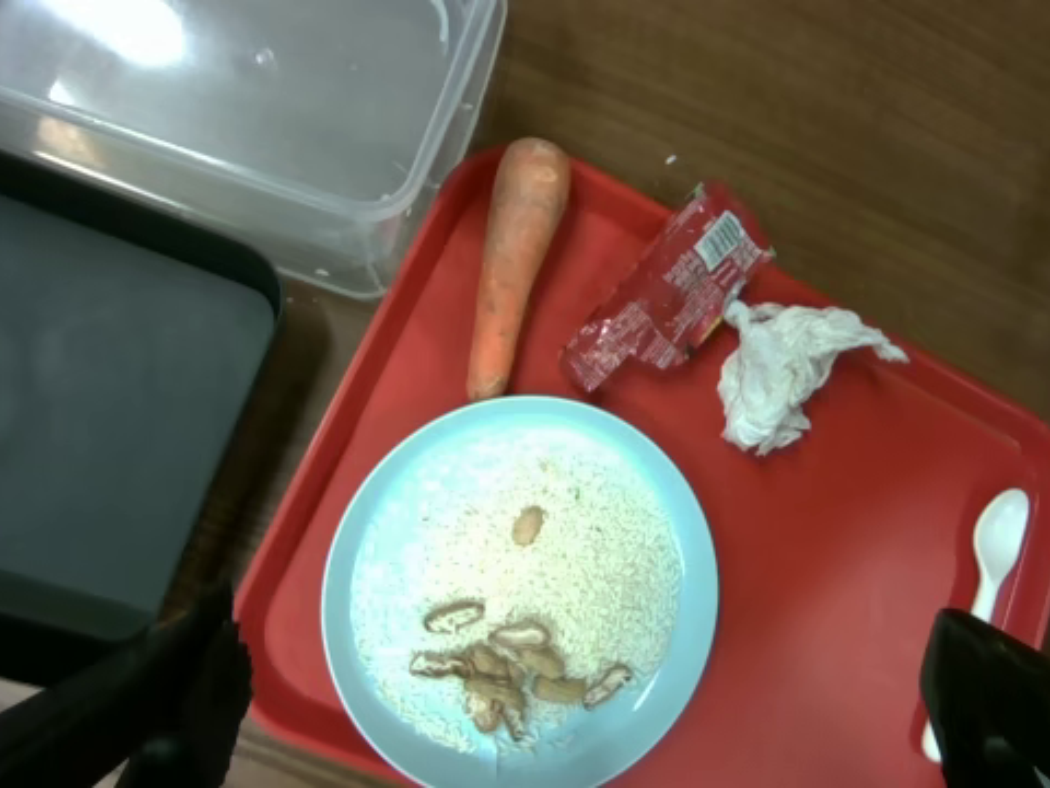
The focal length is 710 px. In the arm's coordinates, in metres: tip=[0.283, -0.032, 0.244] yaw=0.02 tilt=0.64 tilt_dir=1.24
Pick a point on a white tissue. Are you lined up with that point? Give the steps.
White tissue: at (795, 338)
Going straight down, the gripper lands at: (451, 537)
Error right in the image ≈ 0.170 m
Error up in the image ≈ 0.102 m
Image right, in the arm's axes = (cos(yaw), sin(yaw)) = (cos(0.02), sin(0.02)) = (1.000, 0.020)
Image up, in the arm's axes = (-sin(yaw), cos(yaw)) = (-0.020, 1.000)
Move = error right × image right + error up × image up = 0.170 × (1.000, 0.020) + 0.102 × (-0.020, 1.000) = (0.168, 0.105) m
Goal = tip + move = (0.283, -0.032) + (0.168, 0.105) = (0.451, 0.073) m
Distance to move = √(0.168² + 0.105²) = 0.198 m
Lined up (within 0.02 m)? 0.198 ≥ 0.02, so no
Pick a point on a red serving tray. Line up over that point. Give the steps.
Red serving tray: at (838, 515)
Going straight down, the gripper lands at: (451, 537)
Error right in the image ≈ 0.214 m
Error up in the image ≈ 0.010 m
Image right, in the arm's axes = (cos(yaw), sin(yaw)) = (cos(0.02), sin(0.02)) = (1.000, 0.020)
Image up, in the arm's axes = (-sin(yaw), cos(yaw)) = (-0.020, 1.000)
Move = error right × image right + error up × image up = 0.214 × (1.000, 0.020) + 0.010 × (-0.020, 1.000) = (0.214, 0.014) m
Goal = tip + move = (0.283, -0.032) + (0.214, 0.014) = (0.497, -0.018) m
Distance to move = √(0.214² + 0.014²) = 0.214 m
Lined up before the move (within 0.02 m)? 0.214 ≥ 0.02, so no
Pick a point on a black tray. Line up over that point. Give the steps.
Black tray: at (82, 314)
Going straight down, the gripper lands at: (451, 537)
Error right in the image ≈ -0.163 m
Error up in the image ≈ 0.097 m
Image right, in the arm's axes = (cos(yaw), sin(yaw)) = (cos(0.02), sin(0.02)) = (1.000, 0.020)
Image up, in the arm's axes = (-sin(yaw), cos(yaw)) = (-0.020, 1.000)
Move = error right × image right + error up × image up = -0.163 × (1.000, 0.020) + 0.097 × (-0.020, 1.000) = (-0.165, 0.094) m
Goal = tip + move = (0.283, -0.032) + (-0.165, 0.094) = (0.118, 0.062) m
Distance to move = √((-0.165)² + 0.094²) = 0.190 m
Lined up before the move (within 0.02 m)? 0.190 ≥ 0.02, so no
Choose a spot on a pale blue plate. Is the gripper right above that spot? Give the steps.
Pale blue plate: at (615, 732)
Going straight down, the gripper lands at: (451, 537)
Error right in the image ≈ 0.081 m
Error up in the image ≈ -0.093 m
Image right, in the arm's axes = (cos(yaw), sin(yaw)) = (cos(0.02), sin(0.02)) = (1.000, 0.020)
Image up, in the arm's axes = (-sin(yaw), cos(yaw)) = (-0.020, 1.000)
Move = error right × image right + error up × image up = 0.081 × (1.000, 0.020) + (-0.093) × (-0.020, 1.000) = (0.083, -0.091) m
Goal = tip + move = (0.283, -0.032) + (0.083, -0.091) = (0.366, -0.123) m
Distance to move = √(0.083² + (-0.091)²) = 0.123 m
Lined up (within 0.02 m)? 0.123 ≥ 0.02, so no
